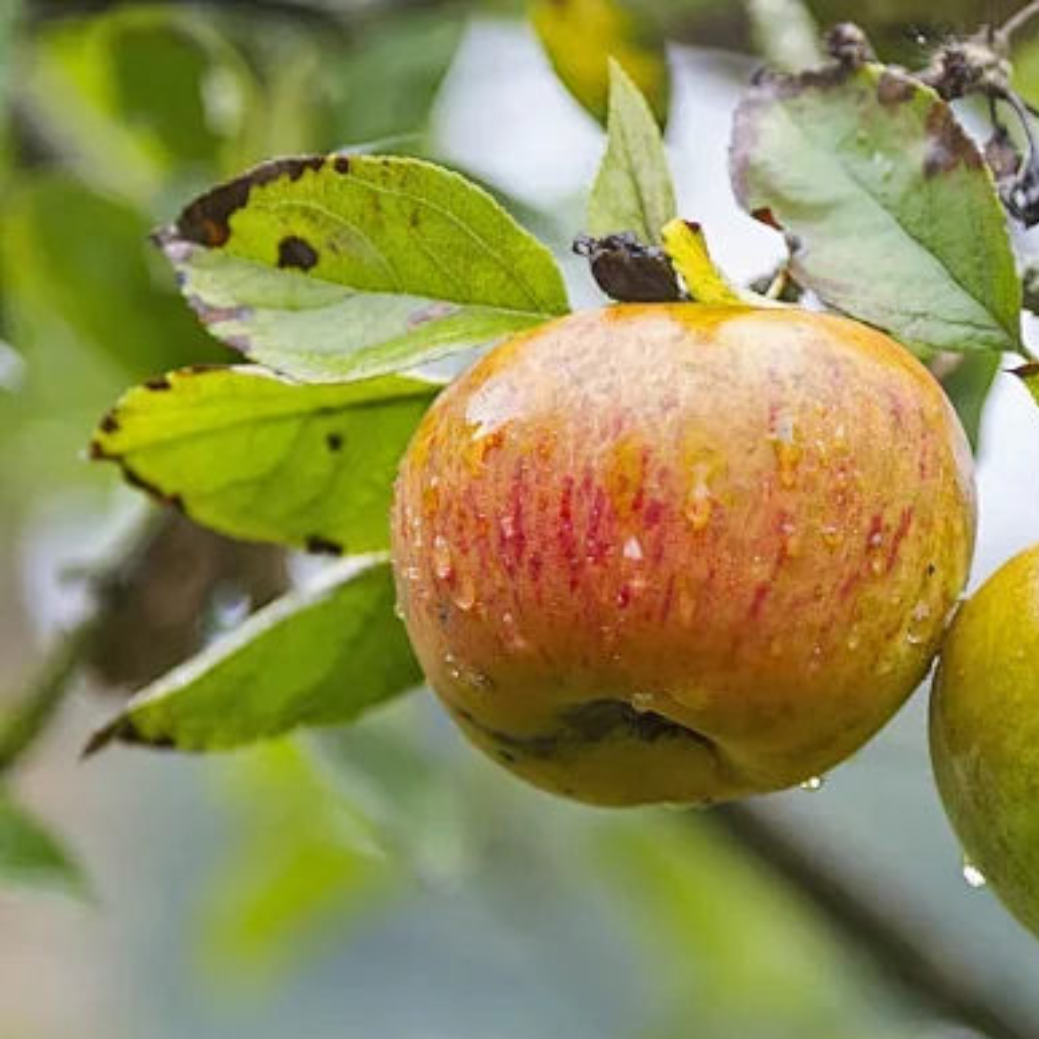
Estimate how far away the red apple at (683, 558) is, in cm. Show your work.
Edges: (390, 554), (973, 554)
Actual size ≈ 7.0 cm
Apparent size = 973 − 390 = 583 px
Focal length ≈ 6330 px
Depth = focal length × actual size / apparent size = 6330 × 7.0 / 583 = 76.0 cm
